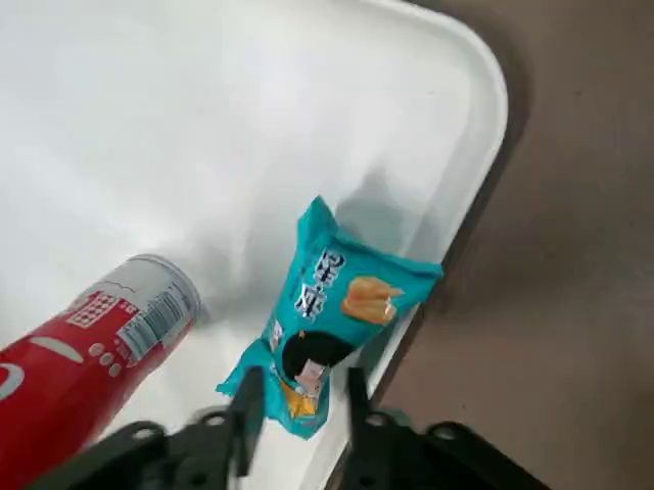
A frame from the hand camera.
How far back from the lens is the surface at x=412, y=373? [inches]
8.0 inches

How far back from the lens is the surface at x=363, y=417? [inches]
4.4 inches

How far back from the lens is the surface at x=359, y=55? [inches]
5.7 inches

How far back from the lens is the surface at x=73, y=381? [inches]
5.8 inches

